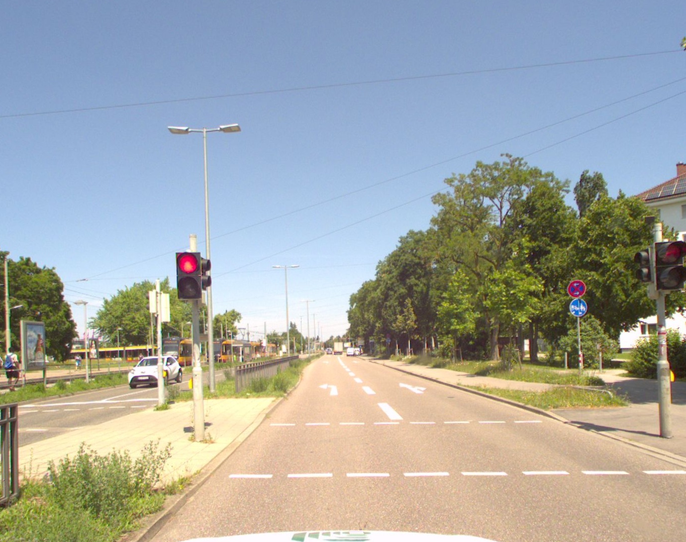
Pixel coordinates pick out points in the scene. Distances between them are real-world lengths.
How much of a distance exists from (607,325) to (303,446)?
88.1 feet

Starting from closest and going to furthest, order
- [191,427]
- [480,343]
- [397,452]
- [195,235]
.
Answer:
1. [397,452]
2. [195,235]
3. [191,427]
4. [480,343]

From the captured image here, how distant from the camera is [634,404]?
10823 mm

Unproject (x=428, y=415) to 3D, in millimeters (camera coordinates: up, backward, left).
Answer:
(-3146, -10446, -1868)

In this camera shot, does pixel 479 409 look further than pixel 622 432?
Yes

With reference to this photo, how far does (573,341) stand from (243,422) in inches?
886

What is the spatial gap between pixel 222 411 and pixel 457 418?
528cm

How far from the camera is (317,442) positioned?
748cm

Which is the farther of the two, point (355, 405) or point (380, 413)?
point (355, 405)

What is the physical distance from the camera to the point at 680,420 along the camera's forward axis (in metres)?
8.73

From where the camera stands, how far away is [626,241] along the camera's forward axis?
2831cm

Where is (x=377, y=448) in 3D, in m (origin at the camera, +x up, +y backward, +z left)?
(-2.64, -7.07, -0.50)

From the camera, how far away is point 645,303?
2705 cm

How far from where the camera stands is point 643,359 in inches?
713

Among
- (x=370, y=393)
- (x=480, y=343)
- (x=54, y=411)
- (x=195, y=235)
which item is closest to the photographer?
(x=195, y=235)

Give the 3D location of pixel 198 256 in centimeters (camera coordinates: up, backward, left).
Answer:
(20, -780, 232)

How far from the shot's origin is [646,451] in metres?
6.82

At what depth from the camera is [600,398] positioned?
11073 millimetres

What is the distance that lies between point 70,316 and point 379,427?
8069 cm

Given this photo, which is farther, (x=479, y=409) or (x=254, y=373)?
(x=254, y=373)

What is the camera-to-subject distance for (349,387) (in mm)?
18671

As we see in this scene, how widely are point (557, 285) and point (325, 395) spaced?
91.1 ft

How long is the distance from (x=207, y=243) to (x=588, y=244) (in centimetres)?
2428
